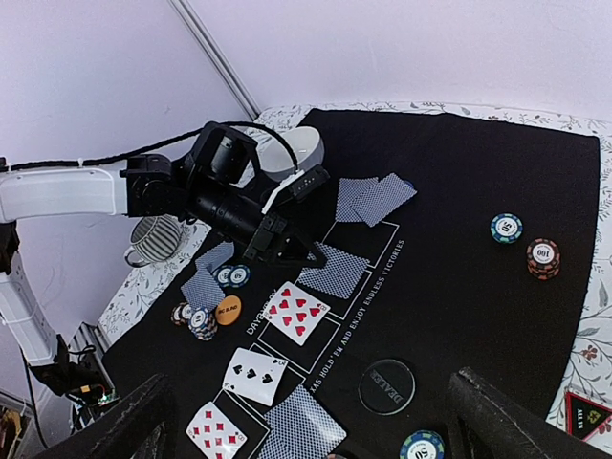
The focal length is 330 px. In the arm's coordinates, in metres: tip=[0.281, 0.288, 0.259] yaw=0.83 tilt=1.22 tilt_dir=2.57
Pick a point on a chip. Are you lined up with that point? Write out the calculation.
Chip: pixel (424, 445)
Spot straight below the gripper: (417, 436)
Error right in the picture ~ 0.005 m
Error up in the picture ~ -0.010 m
Picture right, in the arm's axes = (cos(yaw), sin(yaw)) = (cos(0.83), sin(0.83)) = (0.675, 0.738)
Picture up, in the arm's axes = (-sin(yaw), cos(yaw)) = (-0.738, 0.675)
Move = error right * picture right + error up * picture up = 0.005 * (0.675, 0.738) + (-0.010) * (-0.738, 0.675) = (0.011, -0.003) m
Target = tip + move = (0.281, 0.288) + (0.011, -0.003) = (0.292, 0.285) m
Distance to move = sqrt(0.011**2 + (-0.003)**2) = 0.011 m
Lined up (within 0.02 m)? 0.011 < 0.02, so yes
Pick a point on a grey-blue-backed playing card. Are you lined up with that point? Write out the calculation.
Grey-blue-backed playing card: pixel (392, 191)
Spot straight below the gripper: (417, 436)
Error right in the picture ~ 0.027 m, ignoring height (the point only appears left of the landing spot because of the viewpoint)
Error up in the picture ~ 0.327 m
Picture right, in the arm's axes = (cos(yaw), sin(yaw)) = (cos(0.83), sin(0.83)) = (0.675, 0.738)
Picture up, in the arm's axes = (-sin(yaw), cos(yaw)) = (-0.738, 0.675)
Move = error right * picture right + error up * picture up = 0.027 * (0.675, 0.738) + 0.327 * (-0.738, 0.675) = (-0.223, 0.241) m
Target = tip + move = (0.281, 0.288) + (-0.223, 0.241) = (0.058, 0.529) m
Distance to move = sqrt((-0.223)**2 + 0.241**2) = 0.328 m
Lined up (within 0.02 m)? 0.328 >= 0.02, so no
